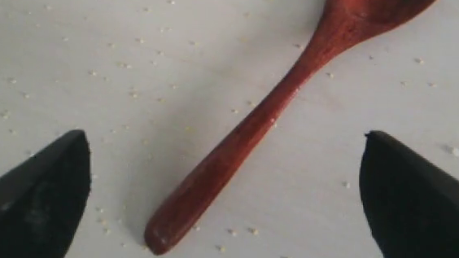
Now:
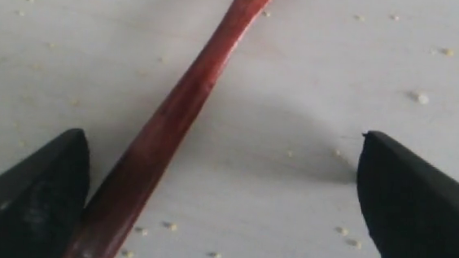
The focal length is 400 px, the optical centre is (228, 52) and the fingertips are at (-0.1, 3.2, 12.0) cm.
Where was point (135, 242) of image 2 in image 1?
[225, 239]
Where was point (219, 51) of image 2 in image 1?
[284, 93]
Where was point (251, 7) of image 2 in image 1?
[311, 66]
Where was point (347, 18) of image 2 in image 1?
[394, 83]
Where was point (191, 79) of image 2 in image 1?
[261, 111]
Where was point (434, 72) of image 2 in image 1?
out of view
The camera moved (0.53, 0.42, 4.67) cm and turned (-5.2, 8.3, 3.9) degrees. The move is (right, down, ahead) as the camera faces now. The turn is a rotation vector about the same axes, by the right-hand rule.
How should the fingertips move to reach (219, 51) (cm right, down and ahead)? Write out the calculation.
Same point in image 1: (284, 93)
Lens distortion: small
Corrected for the turn = (284, 93) rotated by (5.2, -8.3, -3.9) degrees = (227, 54)
Shift in x = 227 - 219 = 8 px, too small to triangulate
Depth by eye ≈ 12.2 cm
Right of the camera = (x - centre x) * depth / focal length = (219 - 228) * 12.2 / 400 = -0.3 cm
Down from the camera = (y - centre y) * depth / focal length = (51 - 52) * 12.2 / 400 = 0.0 cm
From the fingertips = (right, down, depth) - fingertips = (-0.3, 0.0, 12.2) - (-0.1, 3.2, 12.0) = (-0.2, -3.2, 0.2) cm
Is that point where the fingertips would close? no
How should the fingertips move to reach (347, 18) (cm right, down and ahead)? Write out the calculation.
Same point in image 1: (394, 83)
Lens distortion: small, but the point shifts too little to triangulate reliably
Depth by eye ≈ 13.1 cm
Right of the camera = (x - centre x) * depth / focal length = (347 - 228) * 13.1 / 400 = 3.9 cm
Down from the camera = (y - centre y) * depth / focal length = (18 - 52) * 13.1 / 400 = -1.1 cm
From the fingertips = (right, down, depth) - fingertips = (3.9, -1.1, 13.1) - (-0.1, 3.2, 12.0) = (4.0, -4.3, 1.1) cm
Is that point where the fingertips would close? no
